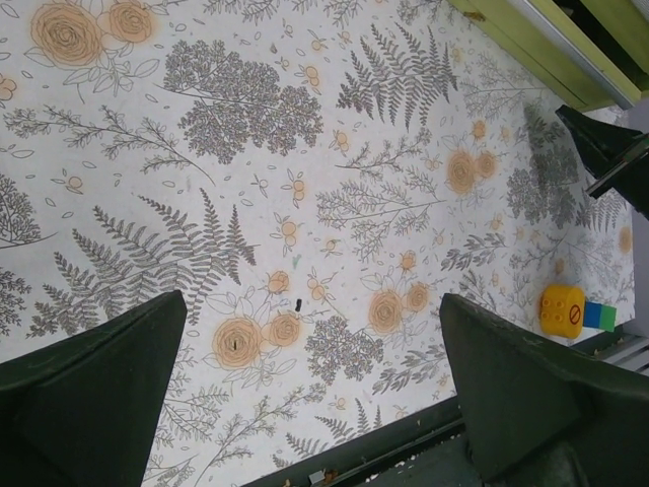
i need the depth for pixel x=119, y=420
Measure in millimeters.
Approximately 99mm.
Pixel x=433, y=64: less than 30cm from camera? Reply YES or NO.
NO
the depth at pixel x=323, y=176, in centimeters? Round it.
It's 37cm away.
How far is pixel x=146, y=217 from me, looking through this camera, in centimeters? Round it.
30cm from the camera.
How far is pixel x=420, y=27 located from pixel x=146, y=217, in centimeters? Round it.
About 32cm, straight-line.
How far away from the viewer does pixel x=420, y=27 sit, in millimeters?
431mm, roughly.
